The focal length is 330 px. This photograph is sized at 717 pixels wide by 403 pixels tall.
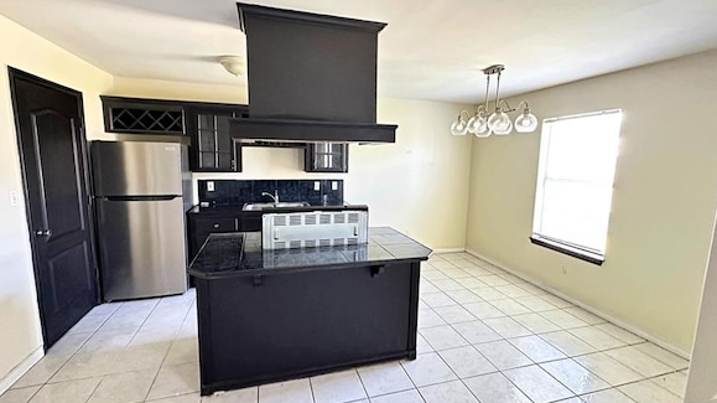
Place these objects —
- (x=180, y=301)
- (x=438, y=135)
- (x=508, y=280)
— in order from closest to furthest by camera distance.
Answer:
1. (x=180, y=301)
2. (x=508, y=280)
3. (x=438, y=135)

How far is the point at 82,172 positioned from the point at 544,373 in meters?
4.21

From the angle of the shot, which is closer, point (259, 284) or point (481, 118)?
point (259, 284)

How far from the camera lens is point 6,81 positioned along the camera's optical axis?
2.20 meters

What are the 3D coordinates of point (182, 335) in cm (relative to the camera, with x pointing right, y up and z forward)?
(-148, -113, 283)

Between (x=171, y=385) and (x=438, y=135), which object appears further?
(x=438, y=135)

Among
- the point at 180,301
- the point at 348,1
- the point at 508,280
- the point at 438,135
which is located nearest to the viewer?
the point at 348,1

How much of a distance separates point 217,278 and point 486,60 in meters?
2.70

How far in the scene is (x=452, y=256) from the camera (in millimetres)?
5263

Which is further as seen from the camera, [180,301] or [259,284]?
[180,301]

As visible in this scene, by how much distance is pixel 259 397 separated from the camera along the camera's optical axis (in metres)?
2.13

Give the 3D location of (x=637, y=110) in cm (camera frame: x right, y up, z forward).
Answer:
(248, 80, 294)

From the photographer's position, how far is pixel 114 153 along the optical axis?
3.23m

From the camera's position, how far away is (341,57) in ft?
7.14

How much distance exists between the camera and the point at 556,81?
11.6ft

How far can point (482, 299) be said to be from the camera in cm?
367

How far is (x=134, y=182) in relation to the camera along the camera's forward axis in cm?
333

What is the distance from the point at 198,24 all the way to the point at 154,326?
8.26ft

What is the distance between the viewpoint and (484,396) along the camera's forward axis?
217cm

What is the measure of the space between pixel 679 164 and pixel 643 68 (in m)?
0.89

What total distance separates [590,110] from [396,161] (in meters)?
2.41

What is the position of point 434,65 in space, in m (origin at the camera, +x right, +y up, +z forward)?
(0.70, 1.26, 3.06)

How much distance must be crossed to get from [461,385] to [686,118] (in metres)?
2.68
